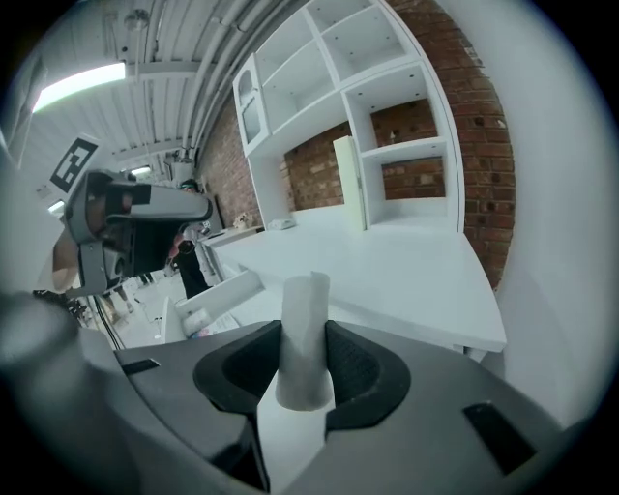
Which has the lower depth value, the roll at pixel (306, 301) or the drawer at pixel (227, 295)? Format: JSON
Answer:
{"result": "roll"}
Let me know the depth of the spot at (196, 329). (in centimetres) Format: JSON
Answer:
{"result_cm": 29.7}
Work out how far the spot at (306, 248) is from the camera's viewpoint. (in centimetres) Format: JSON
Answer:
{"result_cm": 44.2}
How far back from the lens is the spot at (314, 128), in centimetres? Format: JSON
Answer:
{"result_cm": 61.3}
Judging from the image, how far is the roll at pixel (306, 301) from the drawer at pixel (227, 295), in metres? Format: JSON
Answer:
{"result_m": 0.422}
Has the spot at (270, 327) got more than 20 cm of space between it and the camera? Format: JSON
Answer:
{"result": false}
